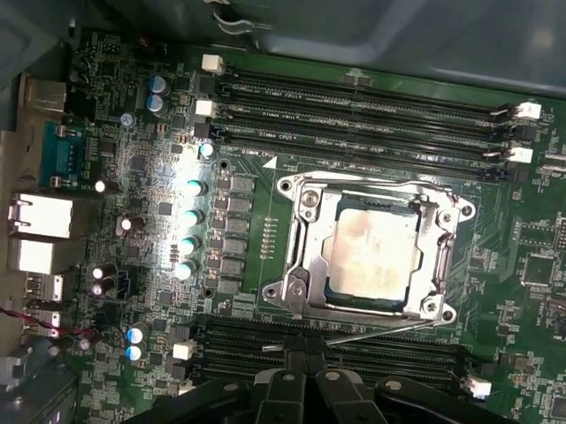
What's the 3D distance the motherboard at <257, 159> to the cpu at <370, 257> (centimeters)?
7.5 cm
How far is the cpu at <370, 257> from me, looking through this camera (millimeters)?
175 mm
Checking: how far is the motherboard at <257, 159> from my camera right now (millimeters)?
178 mm
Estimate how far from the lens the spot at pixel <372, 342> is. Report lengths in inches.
7.3 in
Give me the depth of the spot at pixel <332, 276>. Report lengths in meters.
0.176 m
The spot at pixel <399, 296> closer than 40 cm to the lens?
yes
